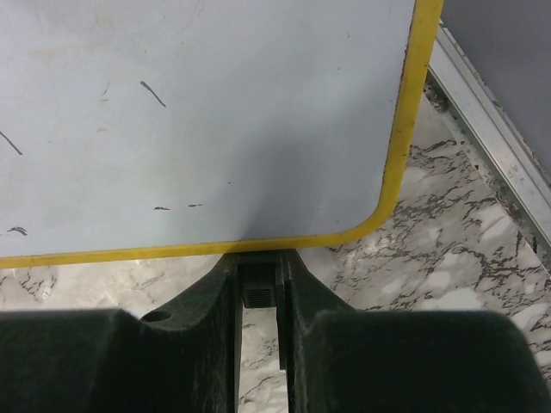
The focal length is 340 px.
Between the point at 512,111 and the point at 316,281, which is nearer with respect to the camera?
the point at 316,281

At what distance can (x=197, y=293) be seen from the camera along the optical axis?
0.294 ft

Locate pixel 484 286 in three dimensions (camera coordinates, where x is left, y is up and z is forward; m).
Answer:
(-0.095, -0.036, 0.154)

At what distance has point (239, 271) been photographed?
0.115 metres

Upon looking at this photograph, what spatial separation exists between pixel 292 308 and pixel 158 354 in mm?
42

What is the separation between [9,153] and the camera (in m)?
0.102

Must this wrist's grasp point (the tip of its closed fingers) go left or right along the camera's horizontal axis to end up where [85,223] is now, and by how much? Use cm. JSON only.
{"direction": "left", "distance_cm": 6.0}

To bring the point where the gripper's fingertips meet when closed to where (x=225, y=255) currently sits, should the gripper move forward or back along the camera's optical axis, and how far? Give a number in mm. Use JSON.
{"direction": "back", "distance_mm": 23}

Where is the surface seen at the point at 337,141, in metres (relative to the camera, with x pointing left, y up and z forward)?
(-0.018, 0.020, 0.103)

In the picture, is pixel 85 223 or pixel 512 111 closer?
pixel 85 223

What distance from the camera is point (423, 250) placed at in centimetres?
15.1

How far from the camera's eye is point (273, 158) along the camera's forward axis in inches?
4.15

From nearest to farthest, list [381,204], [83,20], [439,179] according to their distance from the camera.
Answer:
[83,20], [381,204], [439,179]

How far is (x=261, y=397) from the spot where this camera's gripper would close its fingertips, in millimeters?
77

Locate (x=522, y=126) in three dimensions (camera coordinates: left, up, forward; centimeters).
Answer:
(-12.7, 4.2, 17.4)

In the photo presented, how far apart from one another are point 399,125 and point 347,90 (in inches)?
0.77

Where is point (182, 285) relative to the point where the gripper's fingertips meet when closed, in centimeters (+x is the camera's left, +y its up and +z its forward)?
(3.7, -1.7, 0.8)

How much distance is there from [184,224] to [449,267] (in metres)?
0.118

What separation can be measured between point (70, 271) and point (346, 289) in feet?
0.422

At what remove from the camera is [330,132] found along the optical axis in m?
0.101

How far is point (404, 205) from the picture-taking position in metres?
0.148

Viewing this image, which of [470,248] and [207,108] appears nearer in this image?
[207,108]

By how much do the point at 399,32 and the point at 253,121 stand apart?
4.5cm

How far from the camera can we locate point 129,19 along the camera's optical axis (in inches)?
3.31

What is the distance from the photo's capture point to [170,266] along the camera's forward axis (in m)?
0.155

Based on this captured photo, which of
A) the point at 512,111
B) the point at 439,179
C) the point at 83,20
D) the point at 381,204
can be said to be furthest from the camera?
the point at 512,111

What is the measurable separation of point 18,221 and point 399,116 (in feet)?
0.430
